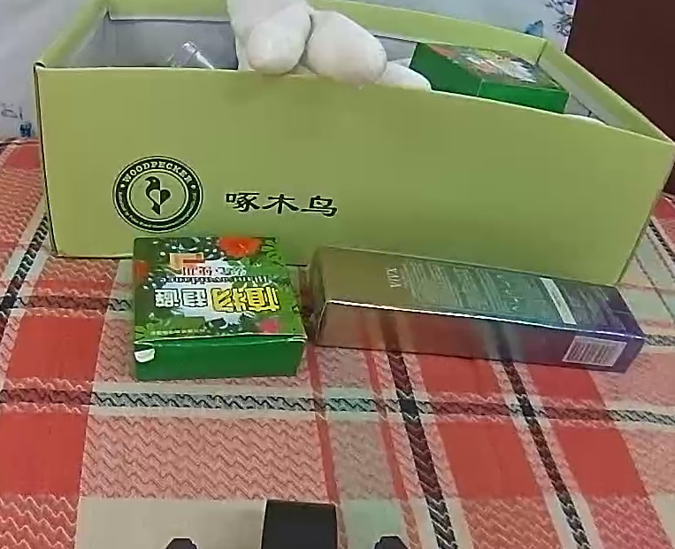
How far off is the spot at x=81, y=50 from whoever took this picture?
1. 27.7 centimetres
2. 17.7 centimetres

1

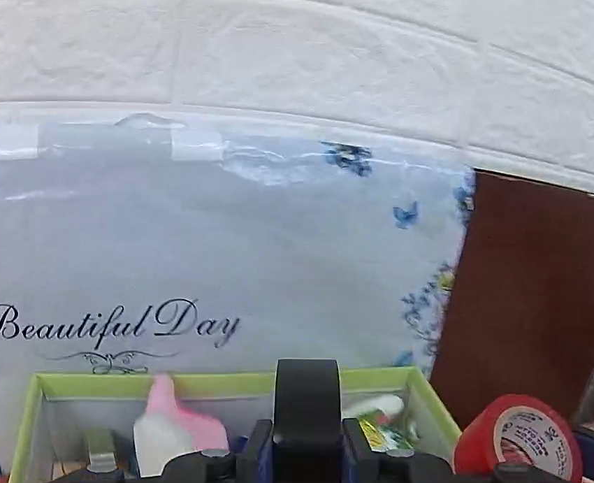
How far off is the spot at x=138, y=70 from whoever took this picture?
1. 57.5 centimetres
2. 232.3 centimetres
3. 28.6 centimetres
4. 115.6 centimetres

3

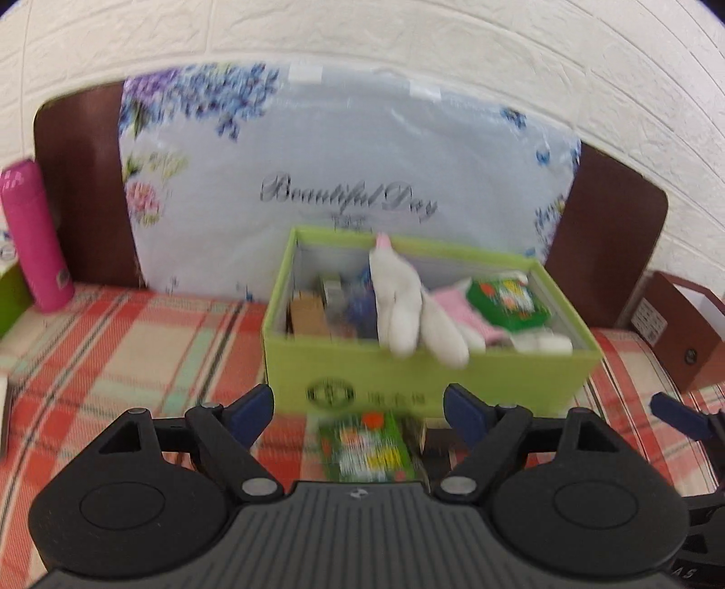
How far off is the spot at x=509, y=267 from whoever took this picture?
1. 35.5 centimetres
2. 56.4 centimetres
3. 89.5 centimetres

1

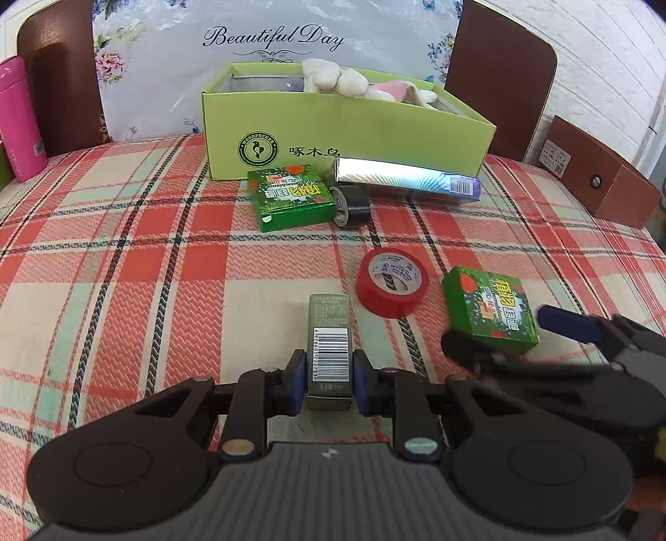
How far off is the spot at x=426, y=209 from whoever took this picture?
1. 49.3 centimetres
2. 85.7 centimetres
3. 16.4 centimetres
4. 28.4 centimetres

4

